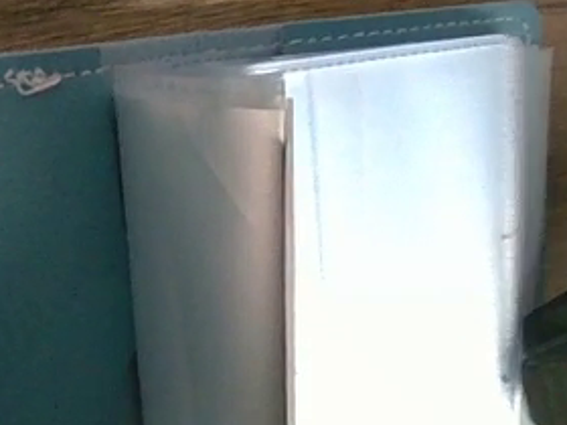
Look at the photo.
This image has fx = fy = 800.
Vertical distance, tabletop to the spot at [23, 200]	0.00 meters
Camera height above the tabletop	0.12 meters
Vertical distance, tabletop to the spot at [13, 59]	0.00 meters
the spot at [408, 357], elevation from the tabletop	0.02 meters
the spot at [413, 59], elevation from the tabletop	0.02 meters
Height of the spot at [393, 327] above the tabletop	0.02 meters
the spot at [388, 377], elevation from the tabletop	0.02 meters
